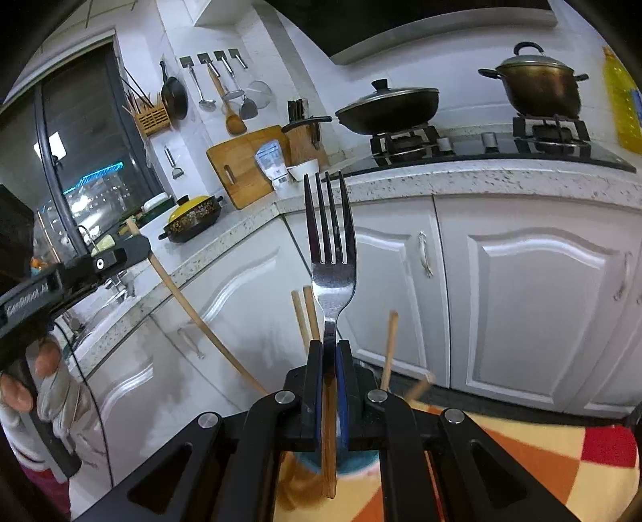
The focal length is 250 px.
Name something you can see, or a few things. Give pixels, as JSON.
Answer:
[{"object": "fork", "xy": [331, 257]}]

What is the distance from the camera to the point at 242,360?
67.4 cm

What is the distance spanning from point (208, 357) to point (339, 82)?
3.836 ft

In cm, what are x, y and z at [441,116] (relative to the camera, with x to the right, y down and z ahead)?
(43.9, -62.9, 68.6)

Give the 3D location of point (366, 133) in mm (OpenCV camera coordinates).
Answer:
(126, -447, 626)

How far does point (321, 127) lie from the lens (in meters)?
0.938

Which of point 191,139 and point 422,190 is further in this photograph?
point 191,139

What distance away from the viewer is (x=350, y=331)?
0.913 metres

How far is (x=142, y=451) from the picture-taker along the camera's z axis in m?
0.442

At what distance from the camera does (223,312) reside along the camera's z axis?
2.033 ft

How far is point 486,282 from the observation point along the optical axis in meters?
0.429

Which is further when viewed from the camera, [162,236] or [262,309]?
[162,236]

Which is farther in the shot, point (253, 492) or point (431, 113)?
point (431, 113)

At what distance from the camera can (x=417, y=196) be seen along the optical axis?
1.375ft

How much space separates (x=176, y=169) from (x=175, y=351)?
2.755ft

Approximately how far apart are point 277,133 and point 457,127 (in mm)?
753

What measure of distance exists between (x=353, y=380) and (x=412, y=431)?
0.033 m

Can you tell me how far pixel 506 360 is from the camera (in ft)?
1.634
